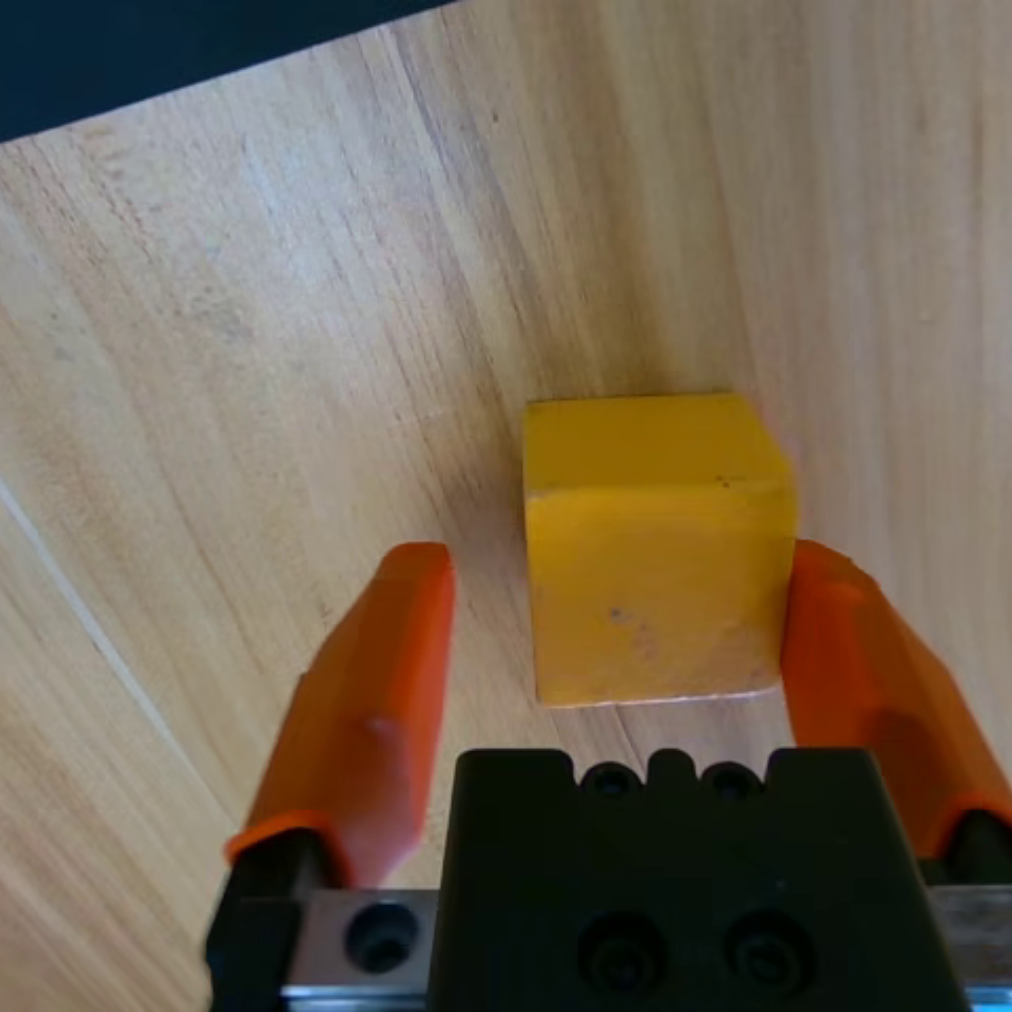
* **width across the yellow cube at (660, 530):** 4.0 cm
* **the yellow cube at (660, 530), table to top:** 4.0 cm
